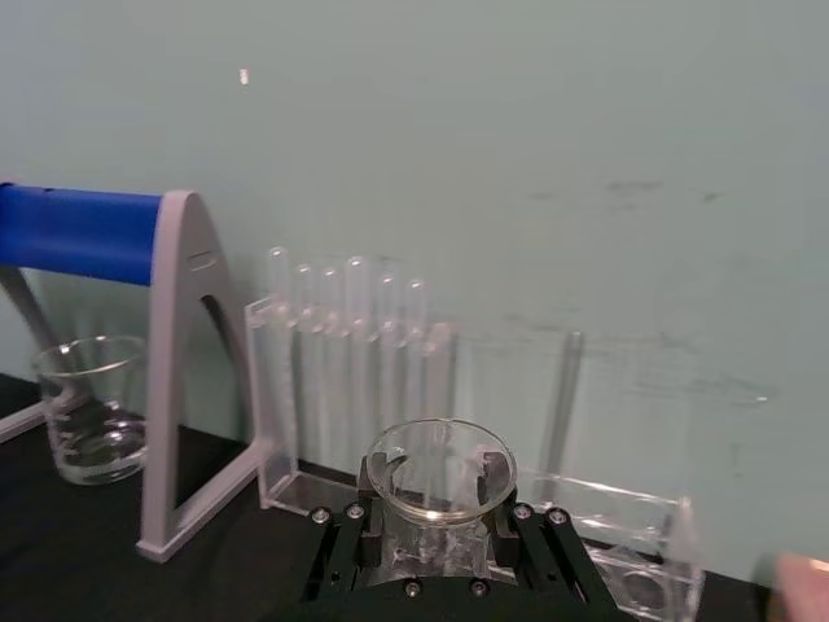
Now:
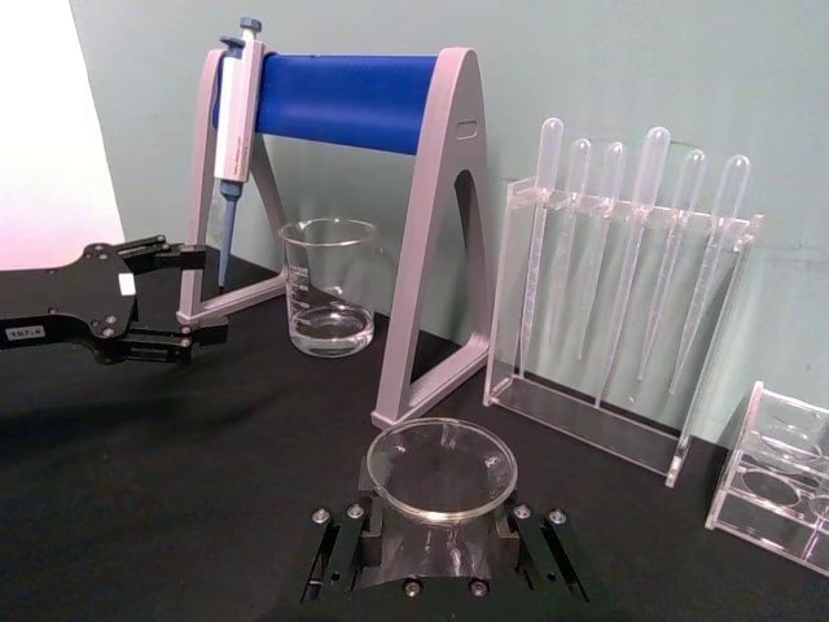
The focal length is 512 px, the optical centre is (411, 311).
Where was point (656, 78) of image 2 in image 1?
[363, 207]
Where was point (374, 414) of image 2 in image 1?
[140, 544]
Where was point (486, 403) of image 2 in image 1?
[265, 507]
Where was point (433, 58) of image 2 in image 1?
[158, 199]
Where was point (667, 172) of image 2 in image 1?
[375, 289]
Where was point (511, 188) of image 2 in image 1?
[249, 309]
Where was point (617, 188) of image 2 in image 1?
[337, 305]
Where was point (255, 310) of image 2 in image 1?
[22, 440]
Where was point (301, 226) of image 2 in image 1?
[62, 350]
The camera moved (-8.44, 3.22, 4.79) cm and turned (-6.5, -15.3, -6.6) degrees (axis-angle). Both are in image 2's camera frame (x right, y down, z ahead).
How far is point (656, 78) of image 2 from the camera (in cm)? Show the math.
Same point in image 1: (363, 207)
Lens distortion: small
Without the rotation = (363, 207) rotated by (6.5, 15.3, 6.6) degrees = (518, 146)
Disparity in x = 518 - 656 = -138 px
Pixels from centre = 518 - 411 = 107 px
Depth = (focal length * move right - pixels from centre * move ahead) / disparity = (512 * (-8.44) - 107 * 4.79) / (-138) = (-4321.28 - 512.53) / (-138) = -4833.81 / (-138) = 35.0 cm
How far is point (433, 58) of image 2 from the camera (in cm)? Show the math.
Same point in image 1: (158, 199)
Lens distortion: small
Without the rotation = (158, 199) rotated by (6.5, 15.3, 6.6) degrees = (323, 129)
Disparity in x = 323 - 433 = -110 px
Pixels from centre = 323 - 411 = -88 px
Depth = (focal length * move right - pixels from centre * move ahead) / disparity = (512 * (-8.44) - (-88) * 4.79) / (-110) = (-4321.28 - (-421.52)) / (-110) = -3899.76 / (-110) = 35.5 cm
